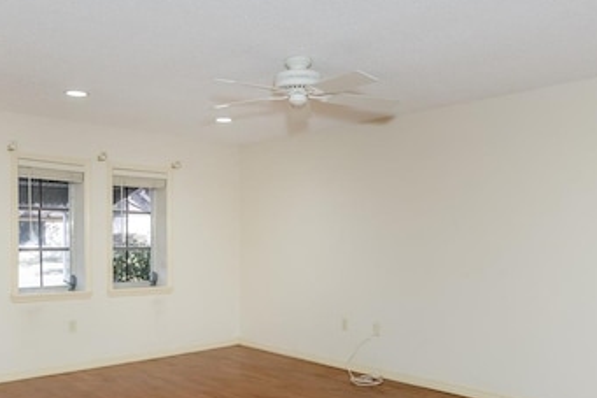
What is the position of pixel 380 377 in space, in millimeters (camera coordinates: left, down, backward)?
(-771, 1695, -5317)

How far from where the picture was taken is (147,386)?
4.78 metres

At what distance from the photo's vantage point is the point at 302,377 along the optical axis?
5.28 meters

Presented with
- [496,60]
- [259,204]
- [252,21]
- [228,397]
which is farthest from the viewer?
[259,204]

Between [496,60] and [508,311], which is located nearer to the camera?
[496,60]

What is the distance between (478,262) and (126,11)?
336cm

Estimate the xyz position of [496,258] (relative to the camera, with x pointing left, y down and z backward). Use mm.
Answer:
(-1589, 494, -4700)

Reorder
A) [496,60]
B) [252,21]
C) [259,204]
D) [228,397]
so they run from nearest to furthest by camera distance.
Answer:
[252,21] < [496,60] < [228,397] < [259,204]

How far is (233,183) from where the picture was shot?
6.92 metres

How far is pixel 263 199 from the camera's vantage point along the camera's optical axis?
6673mm

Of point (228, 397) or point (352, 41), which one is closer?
point (352, 41)

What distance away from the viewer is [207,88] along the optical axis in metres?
4.36

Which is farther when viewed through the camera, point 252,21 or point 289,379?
point 289,379

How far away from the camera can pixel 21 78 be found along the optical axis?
4006mm

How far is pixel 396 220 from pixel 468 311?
1.07 metres

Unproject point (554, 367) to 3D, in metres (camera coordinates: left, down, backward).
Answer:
(-1.91, 1.27, -4.32)

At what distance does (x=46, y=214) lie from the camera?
17.8 feet

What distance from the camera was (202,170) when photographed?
260 inches

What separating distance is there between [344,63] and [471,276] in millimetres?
2169

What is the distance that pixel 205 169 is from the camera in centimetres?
663

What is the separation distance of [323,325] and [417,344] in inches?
45.1

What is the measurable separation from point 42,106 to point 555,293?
14.5ft

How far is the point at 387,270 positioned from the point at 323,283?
0.84 meters
